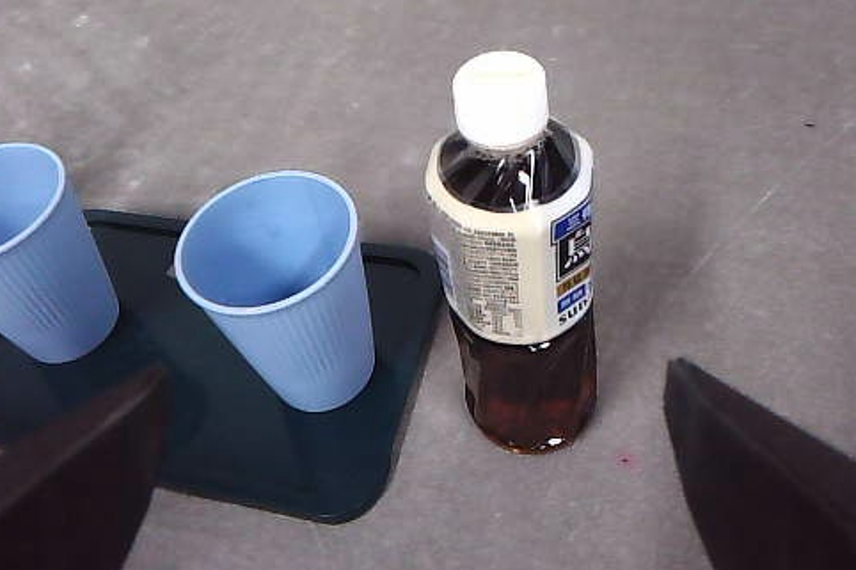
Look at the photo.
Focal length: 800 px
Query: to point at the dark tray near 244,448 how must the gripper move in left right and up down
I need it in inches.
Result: Left 3.4 in and down 7.5 in.
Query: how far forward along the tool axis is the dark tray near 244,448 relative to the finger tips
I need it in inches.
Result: Around 8.9 in.
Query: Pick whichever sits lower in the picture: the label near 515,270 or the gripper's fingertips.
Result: The gripper's fingertips.
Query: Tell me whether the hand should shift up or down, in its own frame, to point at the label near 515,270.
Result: Down.
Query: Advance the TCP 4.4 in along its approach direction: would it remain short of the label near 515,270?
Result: Yes.
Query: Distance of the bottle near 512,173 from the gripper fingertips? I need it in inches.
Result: Around 5.9 in.
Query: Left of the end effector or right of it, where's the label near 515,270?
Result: Right.
